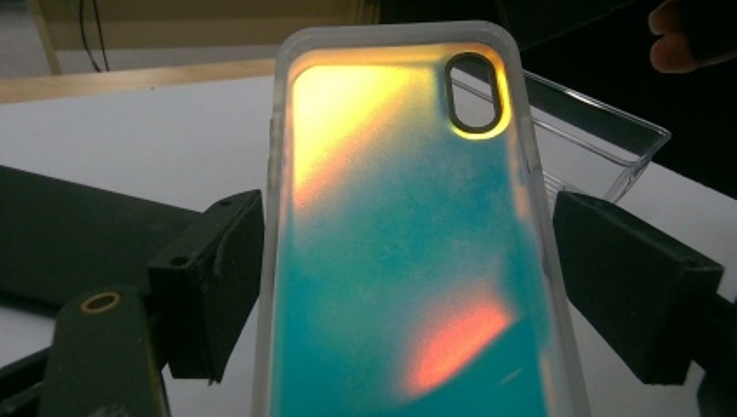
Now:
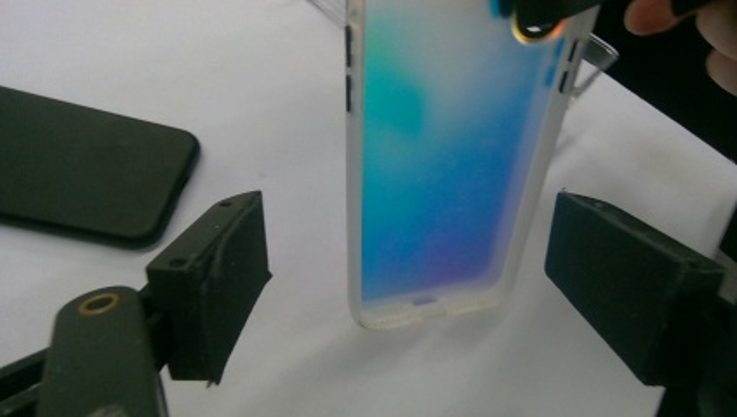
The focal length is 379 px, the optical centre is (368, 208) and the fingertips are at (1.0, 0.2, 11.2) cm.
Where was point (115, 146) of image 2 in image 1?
[144, 231]
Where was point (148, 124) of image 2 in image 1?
[182, 210]
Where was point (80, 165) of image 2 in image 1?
[105, 248]
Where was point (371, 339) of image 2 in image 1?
out of view
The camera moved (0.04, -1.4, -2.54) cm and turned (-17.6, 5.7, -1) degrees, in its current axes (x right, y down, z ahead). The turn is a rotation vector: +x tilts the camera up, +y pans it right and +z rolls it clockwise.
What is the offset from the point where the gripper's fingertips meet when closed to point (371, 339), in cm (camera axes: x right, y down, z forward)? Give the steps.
Match in image 1: out of view, so can't triangulate
Depth by eye ≈ 19.1 cm
Right of the camera = (x - centre x) * depth / focal length = (371 - 368) * 19.1 / 379 = 0.2 cm
Down from the camera = (y - centre y) * depth / focal length = (339 - 208) * 19.1 / 379 = 6.6 cm
Offset = (right, down, depth) - fingertips = (0.2, 6.6, 19.1) - (1.0, 0.2, 11.2) = (-0.8, 6.4, 7.9) cm
Would the fingertips close on that exact spot? no
